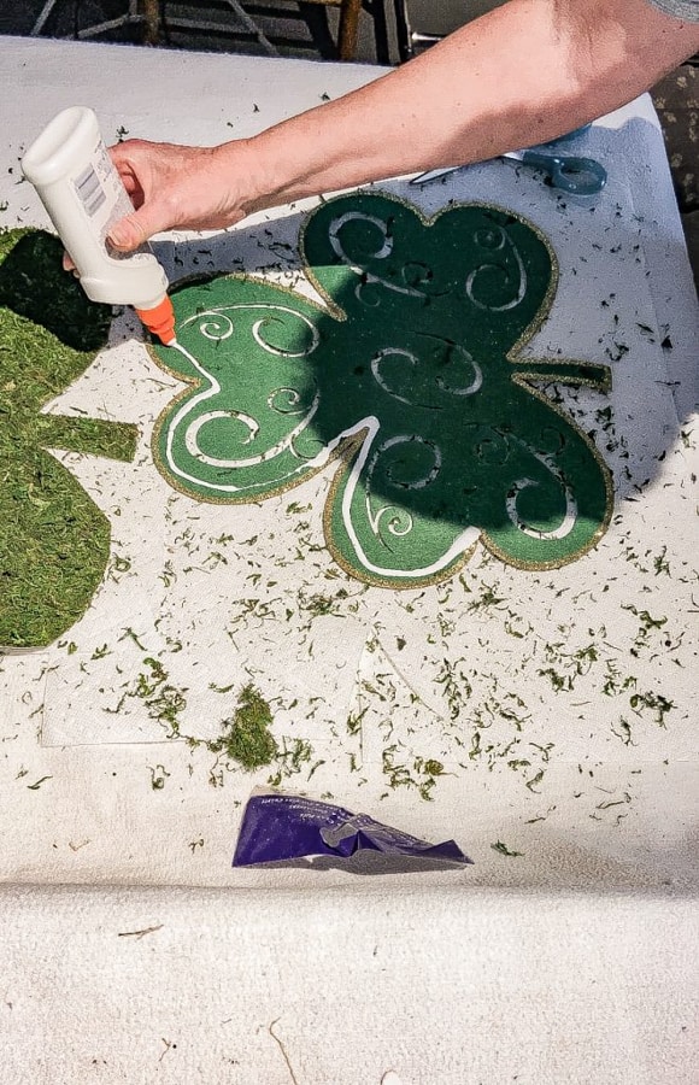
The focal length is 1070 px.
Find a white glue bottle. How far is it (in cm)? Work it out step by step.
Pixel: (94, 215)
Endpoints: (48, 125), (169, 345)
Apparent span = sqrt((169 - 48)^2 + (345 - 125)^2) = 251 px
Actual span: about 15.7 cm
Distance from the camera = focal length * actual span / apparent span = 1070 * 15.7 / 251 = 66.9 cm
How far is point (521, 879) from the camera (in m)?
0.701
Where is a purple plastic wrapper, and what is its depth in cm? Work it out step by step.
Pixel: (322, 832)
Endpoints: (242, 825), (471, 861)
Apparent span = sqrt((471 - 242)^2 + (861 - 825)^2) = 232 px
Actual span: about 15.5 cm
Distance from the camera = focal length * actual span / apparent span = 1070 * 15.5 / 232 = 71.5 cm
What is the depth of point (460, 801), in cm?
76.3
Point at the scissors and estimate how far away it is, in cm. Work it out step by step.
Pixel: (552, 168)
Endpoints: (412, 177), (605, 172)
Apparent span = sqrt((605 - 412)^2 + (177 - 172)^2) = 193 px
Actual span: about 17.7 cm
Distance from the camera = focal length * actual span / apparent span = 1070 * 17.7 / 193 = 98.1 cm
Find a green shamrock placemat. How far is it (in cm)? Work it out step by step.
Pixel: (392, 392)
Endpoints: (178, 323), (601, 461)
Apparent span = sqrt((601 - 178)^2 + (461 - 323)^2) = 445 px
Actual span: about 36.4 cm
Distance from the camera = focal length * actual span / apparent span = 1070 * 36.4 / 445 = 87.5 cm
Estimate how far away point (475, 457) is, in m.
0.868
